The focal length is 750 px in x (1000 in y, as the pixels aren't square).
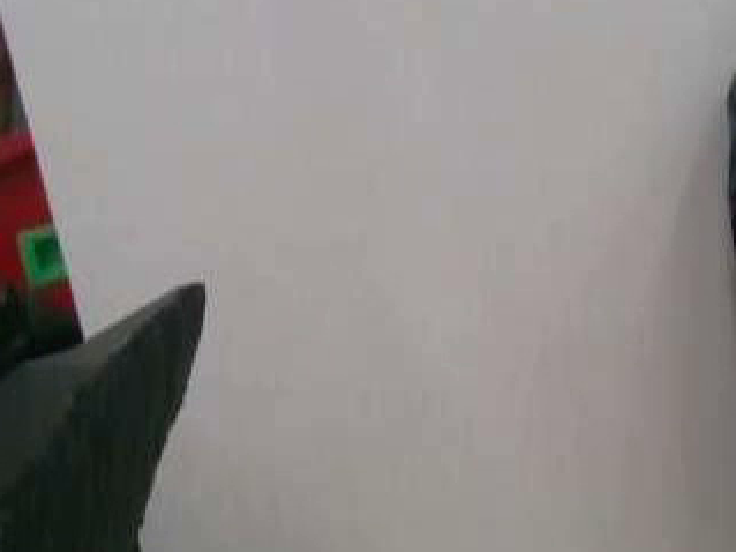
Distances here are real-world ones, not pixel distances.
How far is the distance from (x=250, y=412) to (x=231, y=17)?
0.638 ft

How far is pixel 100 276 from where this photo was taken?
522 millimetres

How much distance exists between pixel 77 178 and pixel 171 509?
0.182m

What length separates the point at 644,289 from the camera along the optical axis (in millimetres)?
455

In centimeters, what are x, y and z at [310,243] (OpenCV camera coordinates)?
(-3.6, -1.5, 49.0)

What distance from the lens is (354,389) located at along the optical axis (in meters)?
0.501

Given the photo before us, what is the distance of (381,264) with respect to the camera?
1.586ft

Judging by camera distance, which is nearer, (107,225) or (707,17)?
(707,17)

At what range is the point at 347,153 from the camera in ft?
1.559

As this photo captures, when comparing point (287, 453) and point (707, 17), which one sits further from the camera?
point (287, 453)

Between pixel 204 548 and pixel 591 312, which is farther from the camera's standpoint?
pixel 204 548

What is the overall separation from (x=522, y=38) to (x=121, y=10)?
251 millimetres

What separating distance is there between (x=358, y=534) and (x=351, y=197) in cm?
17.7

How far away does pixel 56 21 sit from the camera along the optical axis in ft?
1.630

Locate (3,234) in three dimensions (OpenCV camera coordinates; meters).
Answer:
(-0.332, -0.028, 0.715)

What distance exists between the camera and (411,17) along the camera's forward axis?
0.454 m

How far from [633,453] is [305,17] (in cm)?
29.6

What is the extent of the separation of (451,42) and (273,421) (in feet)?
0.731

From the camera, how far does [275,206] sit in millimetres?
490

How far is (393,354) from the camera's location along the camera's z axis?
1.614ft

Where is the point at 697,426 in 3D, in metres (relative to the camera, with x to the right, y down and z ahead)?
(0.215, 0.073, 0.463)
